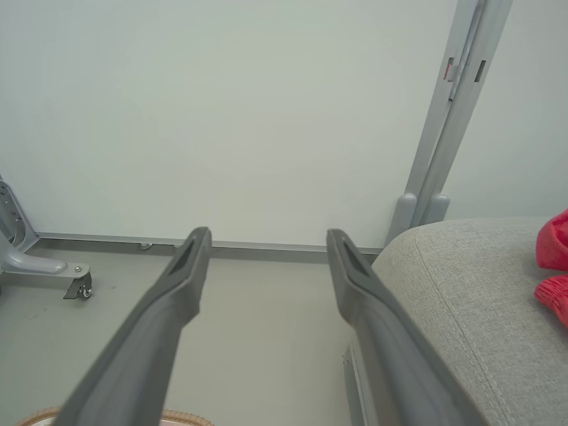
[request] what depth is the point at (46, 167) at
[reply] Measured from the camera, the point at (46, 167) is 24.2 in away.
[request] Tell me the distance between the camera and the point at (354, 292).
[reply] Measured from the camera, the point at (354, 292) is 3.3 in away.
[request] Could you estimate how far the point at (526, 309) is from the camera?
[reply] The z-distance from the camera to the point at (526, 309) is 10.2 in.
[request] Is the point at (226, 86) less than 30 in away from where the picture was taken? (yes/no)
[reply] yes
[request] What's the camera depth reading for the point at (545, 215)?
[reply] The z-distance from the camera to the point at (545, 215) is 26.5 in.
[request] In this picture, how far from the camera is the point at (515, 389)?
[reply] By my estimate, the point at (515, 389) is 8.5 in from the camera.
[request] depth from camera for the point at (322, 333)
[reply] The point at (322, 333) has a depth from the camera of 24.3 in.
